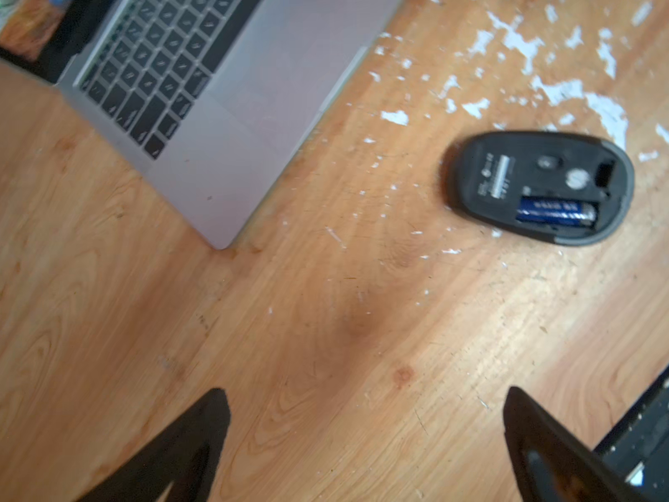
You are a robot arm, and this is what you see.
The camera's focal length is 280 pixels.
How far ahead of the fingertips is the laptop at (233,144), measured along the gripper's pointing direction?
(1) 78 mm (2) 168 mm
(2) 168 mm
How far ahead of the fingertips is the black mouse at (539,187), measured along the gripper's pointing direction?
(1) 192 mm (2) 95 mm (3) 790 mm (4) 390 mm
(2) 95 mm
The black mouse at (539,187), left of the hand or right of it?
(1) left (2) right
(2) right
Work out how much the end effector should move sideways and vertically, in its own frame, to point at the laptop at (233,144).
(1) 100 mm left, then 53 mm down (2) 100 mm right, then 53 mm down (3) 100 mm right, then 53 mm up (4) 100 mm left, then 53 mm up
(4) 100 mm left, then 53 mm up
